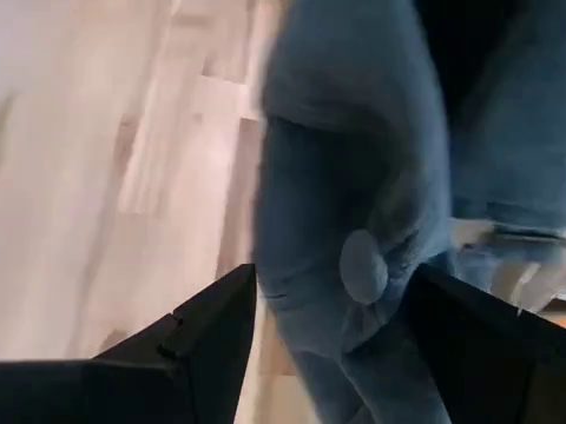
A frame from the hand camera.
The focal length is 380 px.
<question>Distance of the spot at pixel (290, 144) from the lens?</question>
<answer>About 9.0 cm</answer>
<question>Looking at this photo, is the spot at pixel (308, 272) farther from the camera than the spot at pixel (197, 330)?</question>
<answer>Yes</answer>
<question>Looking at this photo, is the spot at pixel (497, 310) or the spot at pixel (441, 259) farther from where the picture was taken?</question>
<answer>The spot at pixel (441, 259)</answer>
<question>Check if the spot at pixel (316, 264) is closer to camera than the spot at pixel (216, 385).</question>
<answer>No</answer>
